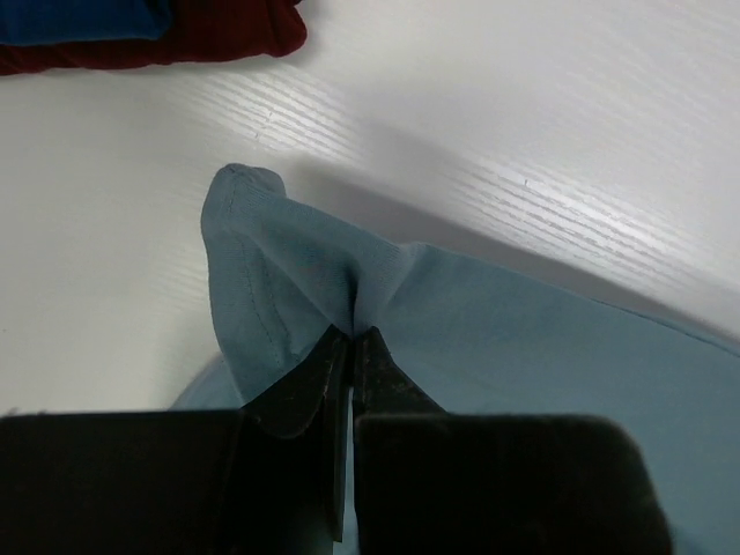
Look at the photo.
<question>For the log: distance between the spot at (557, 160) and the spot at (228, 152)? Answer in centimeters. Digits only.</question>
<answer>15.2</answer>
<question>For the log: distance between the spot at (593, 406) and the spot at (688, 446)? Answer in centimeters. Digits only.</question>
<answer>6.5</answer>
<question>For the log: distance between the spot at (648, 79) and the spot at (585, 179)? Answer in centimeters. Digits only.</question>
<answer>4.9</answer>
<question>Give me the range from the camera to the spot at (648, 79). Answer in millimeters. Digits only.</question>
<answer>197</answer>
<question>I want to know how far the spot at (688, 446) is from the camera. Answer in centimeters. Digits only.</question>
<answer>25.5</answer>
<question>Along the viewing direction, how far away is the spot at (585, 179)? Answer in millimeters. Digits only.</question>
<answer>211</answer>
